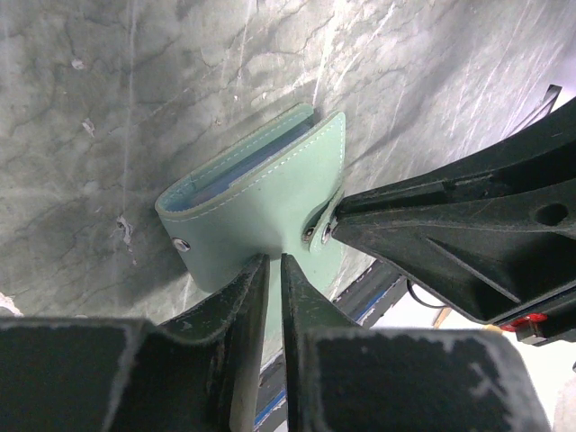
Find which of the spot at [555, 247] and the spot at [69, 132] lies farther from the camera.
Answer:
The spot at [555, 247]
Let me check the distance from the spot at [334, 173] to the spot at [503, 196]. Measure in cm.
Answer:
6.7 cm
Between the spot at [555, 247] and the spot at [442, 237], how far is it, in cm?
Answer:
4.0 cm
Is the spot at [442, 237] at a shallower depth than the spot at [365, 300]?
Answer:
Yep
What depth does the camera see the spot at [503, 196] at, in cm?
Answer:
13.7 cm
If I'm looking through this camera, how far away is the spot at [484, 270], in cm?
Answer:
14.5 cm
